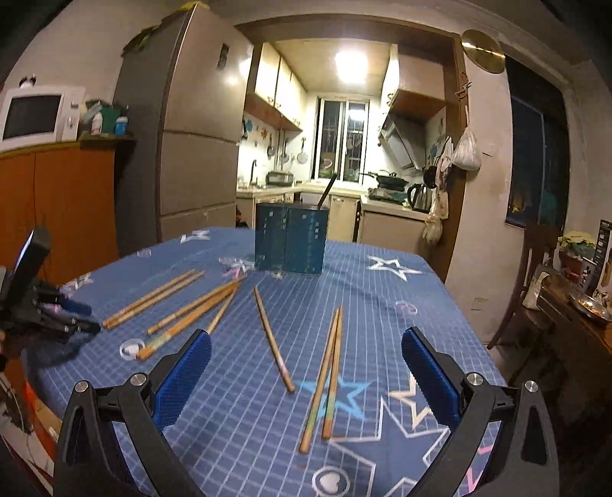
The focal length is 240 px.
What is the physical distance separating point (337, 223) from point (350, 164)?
3.397 ft

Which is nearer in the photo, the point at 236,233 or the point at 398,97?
the point at 236,233

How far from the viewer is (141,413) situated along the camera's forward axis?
46mm

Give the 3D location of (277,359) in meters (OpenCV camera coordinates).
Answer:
(-0.031, 0.109, 0.242)

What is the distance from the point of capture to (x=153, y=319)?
280 millimetres

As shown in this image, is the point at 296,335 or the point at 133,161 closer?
the point at 296,335

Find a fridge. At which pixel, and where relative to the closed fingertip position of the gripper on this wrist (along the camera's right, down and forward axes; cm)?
[195,138], offset (-48.2, -57.5, 72.7)

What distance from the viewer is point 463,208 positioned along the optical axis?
3.649ft

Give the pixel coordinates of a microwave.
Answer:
[38, 115]

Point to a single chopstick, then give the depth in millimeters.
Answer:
(272, 341), 270 millimeters

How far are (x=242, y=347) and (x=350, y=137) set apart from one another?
140.42 inches

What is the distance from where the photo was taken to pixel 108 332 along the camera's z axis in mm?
227

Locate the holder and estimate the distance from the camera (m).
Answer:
(291, 243), 0.464 m

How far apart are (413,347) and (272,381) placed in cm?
16.8

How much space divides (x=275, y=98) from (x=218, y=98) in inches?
53.58

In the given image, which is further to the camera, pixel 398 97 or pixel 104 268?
pixel 398 97

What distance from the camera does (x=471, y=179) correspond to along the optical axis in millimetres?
1049

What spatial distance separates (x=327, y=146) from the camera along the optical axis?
3257 millimetres

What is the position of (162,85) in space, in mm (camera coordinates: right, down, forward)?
(-586, -723, 631)

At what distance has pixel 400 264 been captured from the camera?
0.601m

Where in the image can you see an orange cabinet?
(57, 207)

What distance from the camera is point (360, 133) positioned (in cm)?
309.5
